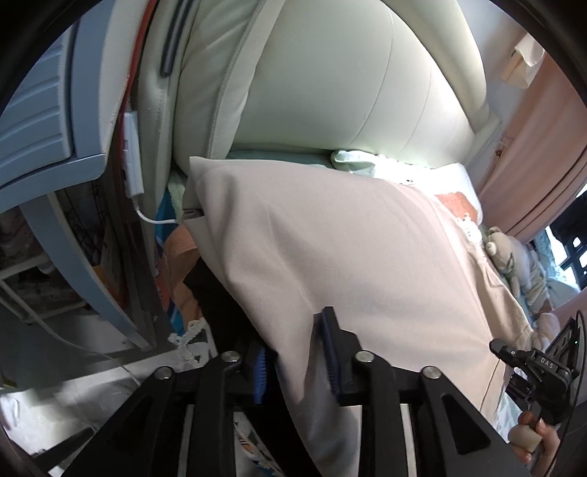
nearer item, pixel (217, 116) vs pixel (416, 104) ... pixel (217, 116)
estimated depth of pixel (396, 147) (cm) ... 50
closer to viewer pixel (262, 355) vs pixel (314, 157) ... pixel (262, 355)
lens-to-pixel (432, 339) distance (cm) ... 15
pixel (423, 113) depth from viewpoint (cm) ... 43
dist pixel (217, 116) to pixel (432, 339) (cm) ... 29
